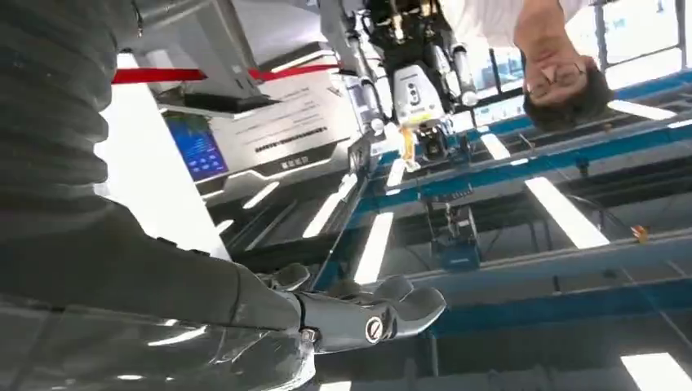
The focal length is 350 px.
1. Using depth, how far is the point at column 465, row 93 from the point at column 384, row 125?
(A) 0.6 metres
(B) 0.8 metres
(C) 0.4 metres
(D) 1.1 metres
(A)
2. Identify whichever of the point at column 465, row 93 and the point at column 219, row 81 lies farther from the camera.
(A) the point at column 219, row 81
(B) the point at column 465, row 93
(B)
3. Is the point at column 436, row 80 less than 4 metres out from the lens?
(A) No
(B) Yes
(B)
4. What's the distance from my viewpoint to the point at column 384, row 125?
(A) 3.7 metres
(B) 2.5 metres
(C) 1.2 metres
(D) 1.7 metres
(B)
